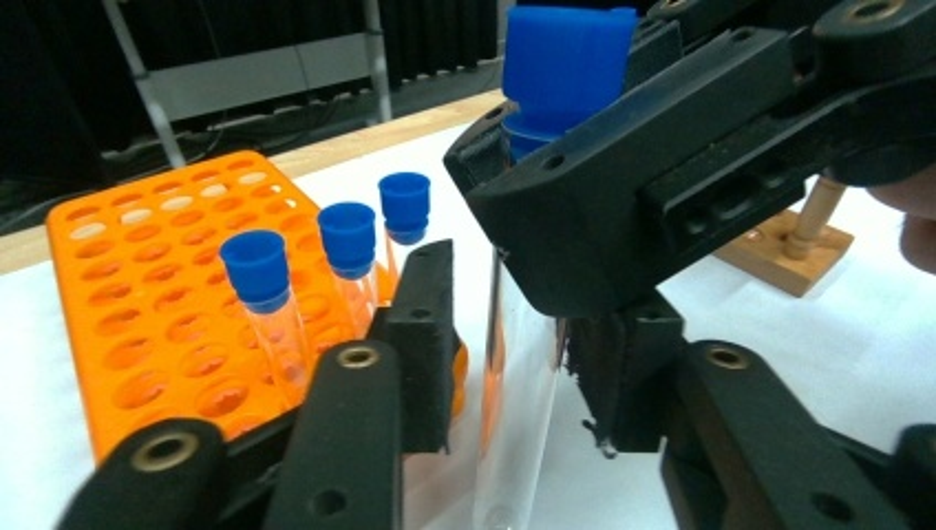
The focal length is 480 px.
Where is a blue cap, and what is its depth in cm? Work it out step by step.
Pixel: (405, 186)
Edge pixels: (403, 173), (403, 244)
Apparent size = 244 − 173 = 71 px
True size ≈ 2.3 cm
Depth = focal length × true size ÷ apparent size = 480 × 2.3 ÷ 71 = 15.5 cm
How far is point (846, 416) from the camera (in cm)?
21.9
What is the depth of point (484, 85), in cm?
242.1
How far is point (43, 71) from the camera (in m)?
1.19
